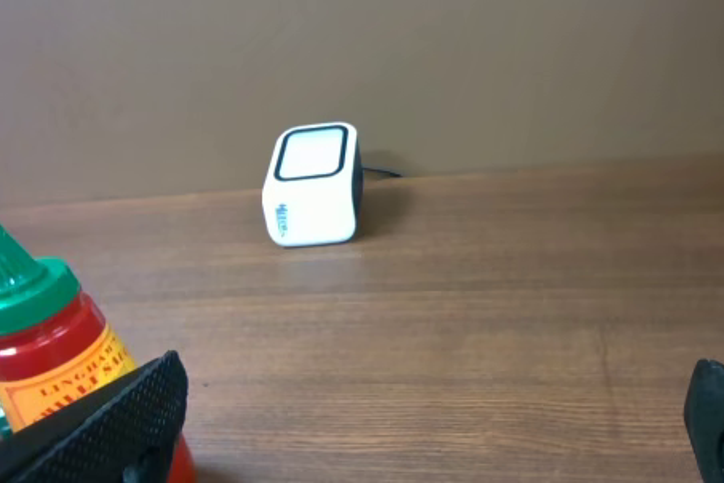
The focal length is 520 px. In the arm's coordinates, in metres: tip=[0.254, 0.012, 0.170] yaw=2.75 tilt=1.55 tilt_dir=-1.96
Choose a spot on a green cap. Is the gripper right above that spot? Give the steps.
Green cap: pixel (23, 288)
Where the gripper would land: below the image
Error right in the image ≈ -0.169 m
Error up in the image ≈ 0.096 m
Image right, in the arm's axes = (cos(yaw), sin(yaw)) = (cos(2.75), sin(2.75)) = (-0.924, 0.382)
Image up, in the arm's axes = (-sin(yaw), cos(yaw)) = (-0.382, -0.924)
Move = error right · image right + error up · image up = -0.169 · (-0.924, 0.382) + 0.096 · (-0.382, -0.924) = (0.119, -0.153) m
Target = tip + move = (0.254, 0.012) + (0.119, -0.153) = (0.373, -0.141) m
Distance to move = √(0.119² + (-0.153)²) = 0.194 m
Lined up (within 0.02 m)? 0.194 ≥ 0.02, so no
